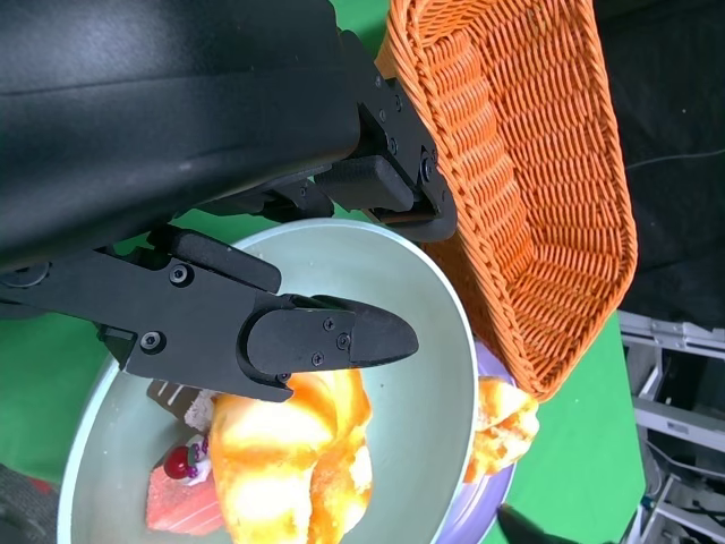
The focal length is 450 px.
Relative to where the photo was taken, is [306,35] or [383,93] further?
[383,93]

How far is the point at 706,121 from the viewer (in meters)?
0.668

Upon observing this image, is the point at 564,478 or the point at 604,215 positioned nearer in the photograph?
the point at 604,215

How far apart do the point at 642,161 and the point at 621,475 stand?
512 mm

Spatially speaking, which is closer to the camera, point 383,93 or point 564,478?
point 383,93

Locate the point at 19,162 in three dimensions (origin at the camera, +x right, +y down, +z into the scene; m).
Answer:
(-0.038, -0.012, 0.048)

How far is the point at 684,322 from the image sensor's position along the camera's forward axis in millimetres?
872

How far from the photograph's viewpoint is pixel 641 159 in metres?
0.761

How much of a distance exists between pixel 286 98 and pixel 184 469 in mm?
168

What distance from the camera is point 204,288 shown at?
8.5 cm

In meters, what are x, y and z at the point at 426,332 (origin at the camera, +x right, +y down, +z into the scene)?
(0.031, 0.032, 0.244)

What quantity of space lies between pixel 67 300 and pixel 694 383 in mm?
1866

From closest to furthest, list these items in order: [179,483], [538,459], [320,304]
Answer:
[320,304], [179,483], [538,459]

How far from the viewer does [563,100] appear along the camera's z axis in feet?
1.162

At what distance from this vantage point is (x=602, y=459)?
574 millimetres

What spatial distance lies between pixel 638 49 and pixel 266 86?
79.9 cm

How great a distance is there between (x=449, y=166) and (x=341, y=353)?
16.0 centimetres

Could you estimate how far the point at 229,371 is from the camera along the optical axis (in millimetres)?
90

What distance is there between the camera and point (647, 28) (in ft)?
2.123

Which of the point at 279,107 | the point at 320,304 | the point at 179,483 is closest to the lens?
the point at 279,107

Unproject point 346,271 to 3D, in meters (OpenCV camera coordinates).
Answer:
(-0.011, -0.001, 0.199)

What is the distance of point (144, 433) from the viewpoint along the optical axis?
184 millimetres

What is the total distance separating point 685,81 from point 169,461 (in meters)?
0.814
